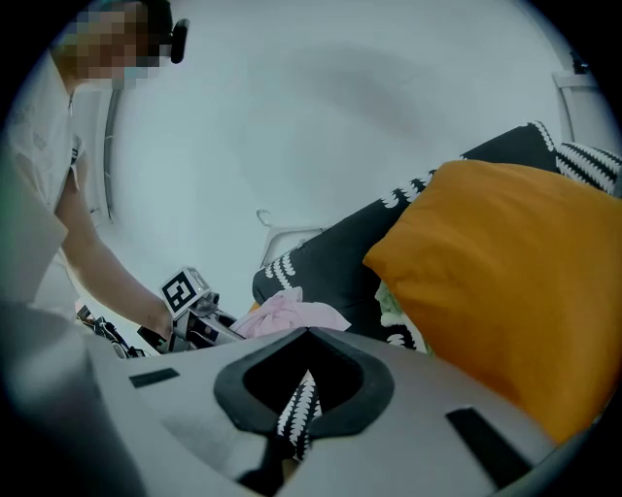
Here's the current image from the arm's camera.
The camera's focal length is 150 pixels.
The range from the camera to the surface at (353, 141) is 355 millimetres.
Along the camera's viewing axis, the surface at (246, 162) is 453 millimetres out.
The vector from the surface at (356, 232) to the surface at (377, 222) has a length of 70 millimetres.
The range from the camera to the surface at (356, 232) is 436 millimetres.
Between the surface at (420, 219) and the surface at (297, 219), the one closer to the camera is the surface at (420, 219).
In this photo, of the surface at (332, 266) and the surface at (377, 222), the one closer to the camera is the surface at (377, 222).
